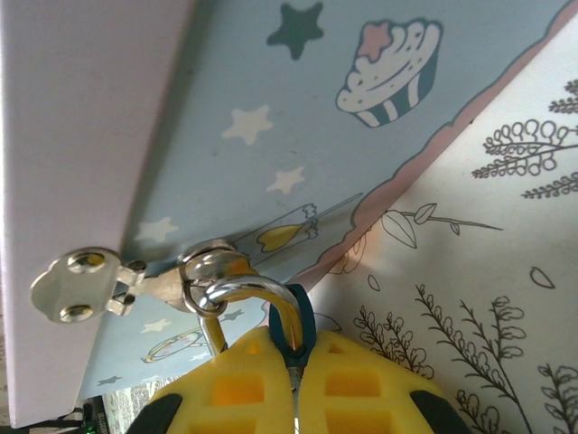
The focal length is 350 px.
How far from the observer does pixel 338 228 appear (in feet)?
0.275

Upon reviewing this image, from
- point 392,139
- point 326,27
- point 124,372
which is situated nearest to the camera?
point 326,27

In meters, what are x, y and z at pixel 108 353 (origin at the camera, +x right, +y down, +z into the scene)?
(-0.046, 0.035, 0.089)

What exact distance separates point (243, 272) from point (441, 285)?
4.2 centimetres

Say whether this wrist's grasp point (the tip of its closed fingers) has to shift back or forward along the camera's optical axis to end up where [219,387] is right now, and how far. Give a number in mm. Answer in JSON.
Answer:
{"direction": "back", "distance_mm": 24}

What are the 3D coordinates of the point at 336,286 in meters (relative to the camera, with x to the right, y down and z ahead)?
(0.013, 0.020, 0.101)

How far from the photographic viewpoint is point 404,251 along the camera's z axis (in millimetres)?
82

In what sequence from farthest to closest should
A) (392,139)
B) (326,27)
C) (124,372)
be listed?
(124,372)
(392,139)
(326,27)

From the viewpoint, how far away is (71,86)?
0.119ft

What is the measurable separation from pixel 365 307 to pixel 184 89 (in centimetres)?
7.1

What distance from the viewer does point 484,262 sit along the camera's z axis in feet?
0.221

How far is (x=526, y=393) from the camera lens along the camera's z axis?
0.061 meters

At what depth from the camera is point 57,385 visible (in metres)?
0.089

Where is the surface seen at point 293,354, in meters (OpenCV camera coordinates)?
(0.001, 0.031, 0.079)

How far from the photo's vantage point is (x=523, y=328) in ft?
0.202

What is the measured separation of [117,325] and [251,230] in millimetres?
39

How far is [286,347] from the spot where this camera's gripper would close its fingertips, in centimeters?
1.3

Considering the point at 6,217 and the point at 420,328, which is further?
the point at 420,328

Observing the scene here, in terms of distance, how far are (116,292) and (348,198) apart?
49 mm

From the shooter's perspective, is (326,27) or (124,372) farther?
(124,372)

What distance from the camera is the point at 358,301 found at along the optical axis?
0.307ft

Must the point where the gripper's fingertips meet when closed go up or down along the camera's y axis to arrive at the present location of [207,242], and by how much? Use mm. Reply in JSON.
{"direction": "up", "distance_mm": 31}

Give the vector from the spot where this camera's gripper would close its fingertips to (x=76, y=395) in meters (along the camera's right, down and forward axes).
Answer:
(-0.062, 0.015, 0.006)

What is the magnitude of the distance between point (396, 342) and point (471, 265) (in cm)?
2.7

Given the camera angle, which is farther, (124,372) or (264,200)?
(124,372)

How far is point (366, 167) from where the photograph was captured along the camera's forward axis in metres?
0.068
